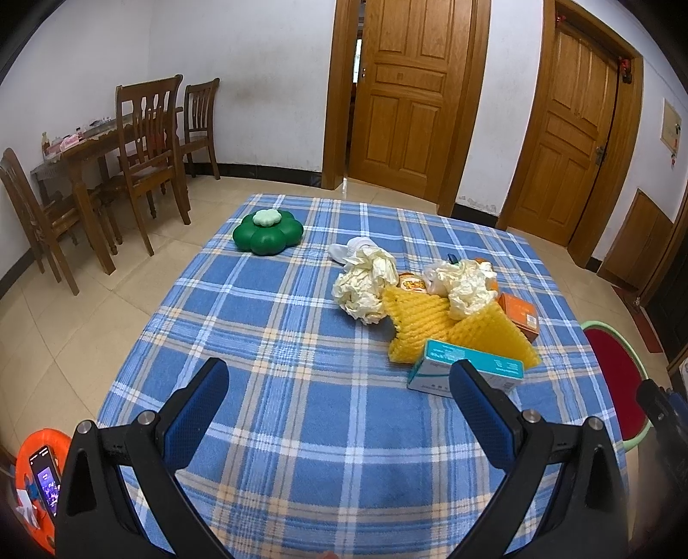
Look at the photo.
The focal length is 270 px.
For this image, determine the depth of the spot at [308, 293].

Around 28.8 centimetres.

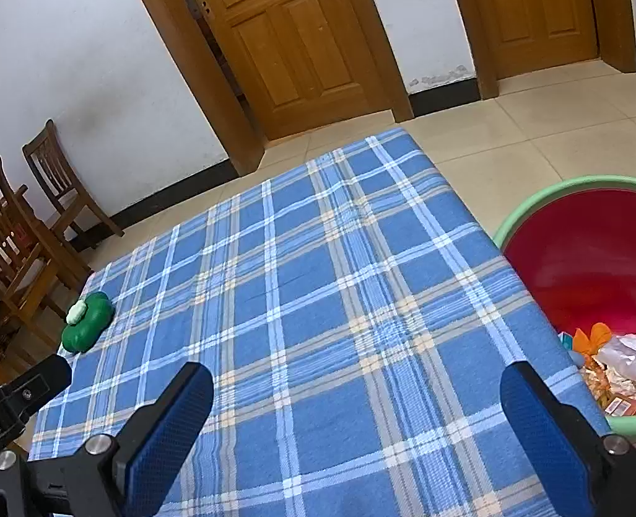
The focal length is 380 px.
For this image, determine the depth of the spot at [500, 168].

Around 122.4 centimetres.

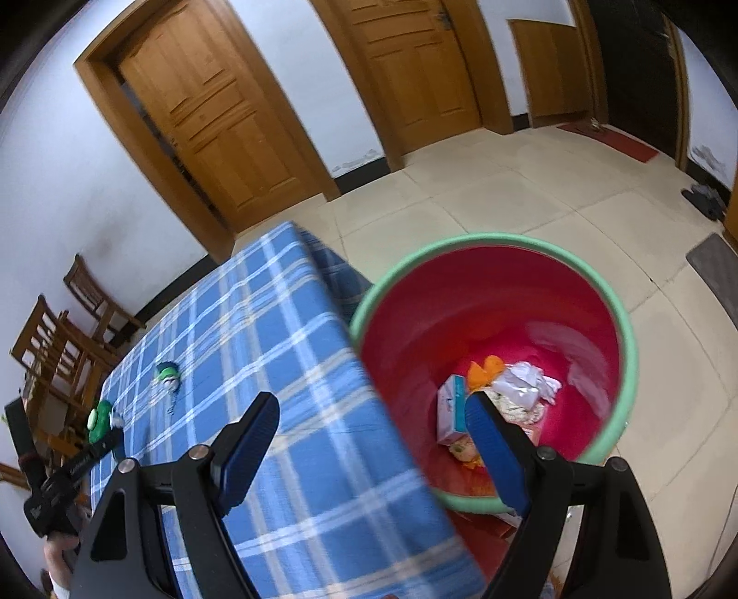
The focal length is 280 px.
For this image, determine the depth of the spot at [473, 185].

Around 125.2 centimetres.

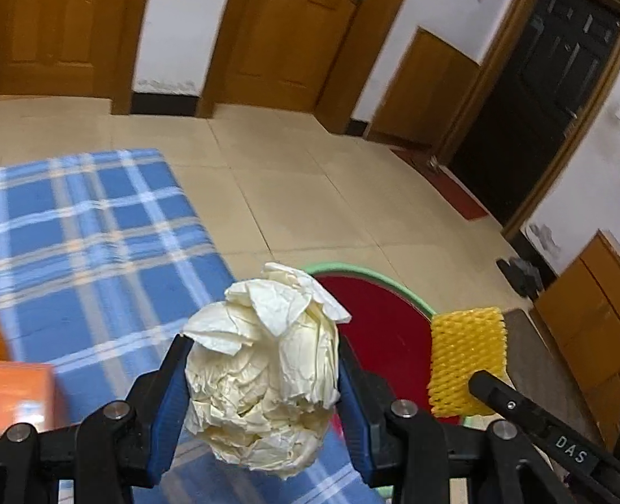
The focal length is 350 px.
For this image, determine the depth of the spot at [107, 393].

Around 17.8 centimetres.

